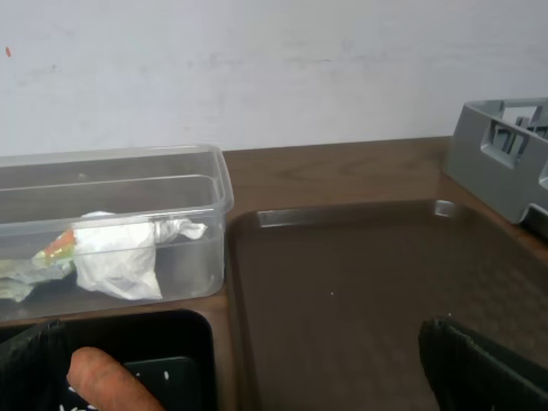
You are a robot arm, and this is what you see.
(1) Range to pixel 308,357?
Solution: Pixel 308,357 sits about 0.28m away.
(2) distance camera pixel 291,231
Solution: 0.42m, roughly.
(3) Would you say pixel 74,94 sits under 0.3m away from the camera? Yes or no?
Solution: no
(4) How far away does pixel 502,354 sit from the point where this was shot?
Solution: Maybe 0.07m.
